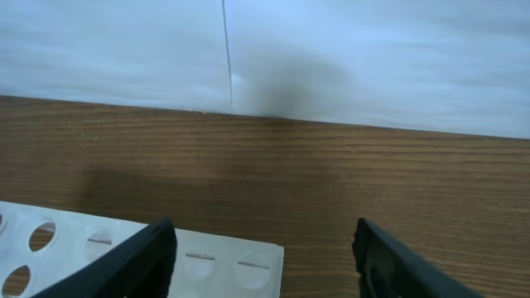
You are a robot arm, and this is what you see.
### hmm, the white perforated rack at 227,267... left of my hand or right? Answer in a sentence.
The answer is left.

### Forward distance along the approach axis, fingertips to the white perforated rack at 227,267? Tell me briefly.
Roughly 1.9 cm.

